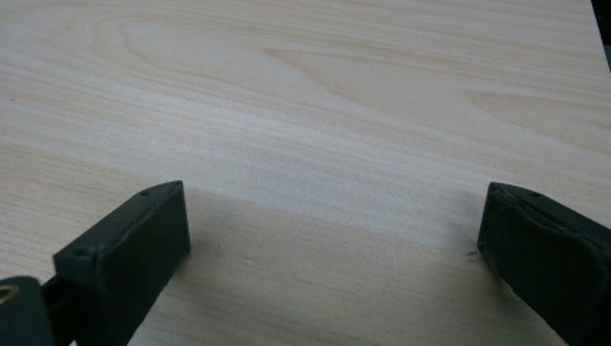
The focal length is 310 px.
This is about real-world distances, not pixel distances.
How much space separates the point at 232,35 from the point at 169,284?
0.110 metres

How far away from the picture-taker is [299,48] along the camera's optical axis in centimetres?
14.1

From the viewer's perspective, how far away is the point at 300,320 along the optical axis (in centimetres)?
8.8

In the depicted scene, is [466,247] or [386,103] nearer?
[466,247]

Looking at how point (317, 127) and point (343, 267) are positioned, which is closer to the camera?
point (343, 267)

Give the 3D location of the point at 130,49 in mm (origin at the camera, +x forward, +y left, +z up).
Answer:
(140, 78, 56)

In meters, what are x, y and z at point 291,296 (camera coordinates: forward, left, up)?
(0.091, 0.004, -0.036)

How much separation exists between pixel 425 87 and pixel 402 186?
4.9 centimetres

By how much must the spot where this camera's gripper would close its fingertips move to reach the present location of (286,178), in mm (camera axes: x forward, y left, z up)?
(-1, 15, 7)

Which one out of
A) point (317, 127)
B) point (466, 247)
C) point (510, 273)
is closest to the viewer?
point (510, 273)

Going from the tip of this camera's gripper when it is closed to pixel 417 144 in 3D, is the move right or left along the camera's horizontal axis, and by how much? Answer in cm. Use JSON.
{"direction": "right", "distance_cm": 3.4}

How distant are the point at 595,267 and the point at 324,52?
11.8cm

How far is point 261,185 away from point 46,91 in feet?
0.333

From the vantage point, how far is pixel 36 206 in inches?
4.14

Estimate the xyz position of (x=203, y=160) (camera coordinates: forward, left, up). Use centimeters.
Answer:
(11.4, 3.7, 0.5)

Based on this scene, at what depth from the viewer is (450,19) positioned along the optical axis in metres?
0.150

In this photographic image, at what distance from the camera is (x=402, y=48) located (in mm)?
141

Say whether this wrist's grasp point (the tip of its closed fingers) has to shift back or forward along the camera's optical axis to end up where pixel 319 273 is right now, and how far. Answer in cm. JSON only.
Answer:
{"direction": "back", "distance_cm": 1.8}

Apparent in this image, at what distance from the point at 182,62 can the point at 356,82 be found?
0.076 m

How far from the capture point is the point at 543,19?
0.151m

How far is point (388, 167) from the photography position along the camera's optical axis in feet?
0.373

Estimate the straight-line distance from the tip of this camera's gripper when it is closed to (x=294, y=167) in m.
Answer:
0.016

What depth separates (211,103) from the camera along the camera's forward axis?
127 mm

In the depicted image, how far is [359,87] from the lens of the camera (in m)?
0.131

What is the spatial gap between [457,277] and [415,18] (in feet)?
0.396

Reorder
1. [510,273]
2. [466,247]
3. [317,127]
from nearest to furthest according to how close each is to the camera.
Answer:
[510,273]
[466,247]
[317,127]

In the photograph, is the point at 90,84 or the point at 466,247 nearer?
the point at 466,247
